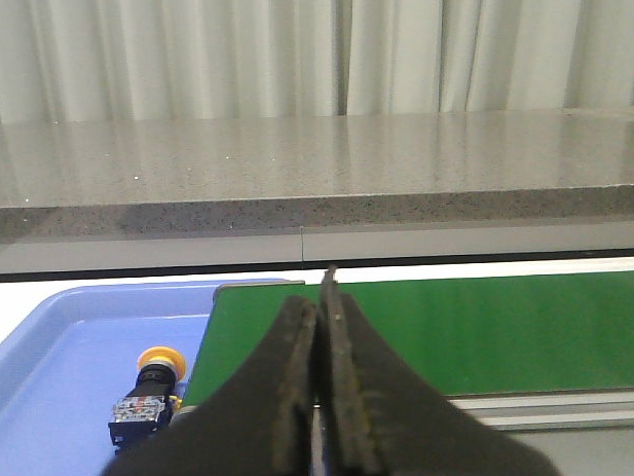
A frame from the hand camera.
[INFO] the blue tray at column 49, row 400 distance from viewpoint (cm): 41.1
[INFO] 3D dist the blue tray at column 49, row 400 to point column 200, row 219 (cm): 25.0
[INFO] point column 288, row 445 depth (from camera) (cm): 5.8
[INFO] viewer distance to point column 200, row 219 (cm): 59.7
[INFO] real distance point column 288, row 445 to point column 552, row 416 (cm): 31.4
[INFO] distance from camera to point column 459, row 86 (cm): 118.7
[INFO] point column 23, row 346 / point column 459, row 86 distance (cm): 104.8
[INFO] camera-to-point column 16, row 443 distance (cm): 36.9
